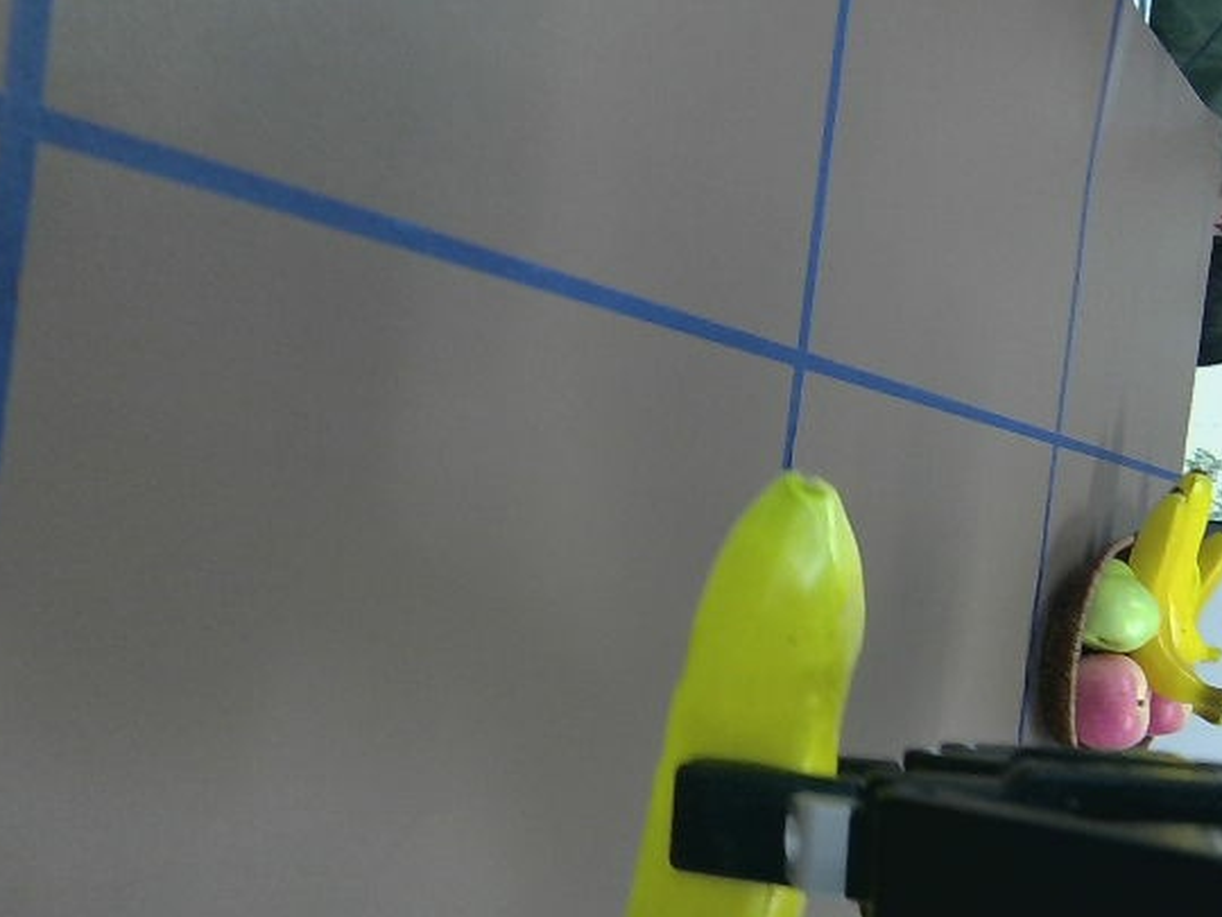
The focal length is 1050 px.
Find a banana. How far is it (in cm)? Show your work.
Position in the image: (1168, 544)
Endpoints: (1180, 699), (1186, 473)
Size in pixels = √((1186 − 1180)² + (699 − 473)²) = 226 px
Physical size ≈ 20.5 cm
Distance = focal length × physical size / size in pixels = 1050 × 20.5 / 226 = 95.2 cm
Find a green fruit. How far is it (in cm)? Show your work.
Position in the image: (1123, 616)
Endpoints: (1122, 562), (1122, 650)
Size in pixels = 650 − 562 = 88 px
Physical size ≈ 7.8 cm
Distance = focal length × physical size / size in pixels = 1050 × 7.8 / 88 = 93.1 cm
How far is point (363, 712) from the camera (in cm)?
39.5
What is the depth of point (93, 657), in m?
0.319
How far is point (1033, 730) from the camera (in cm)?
93.6
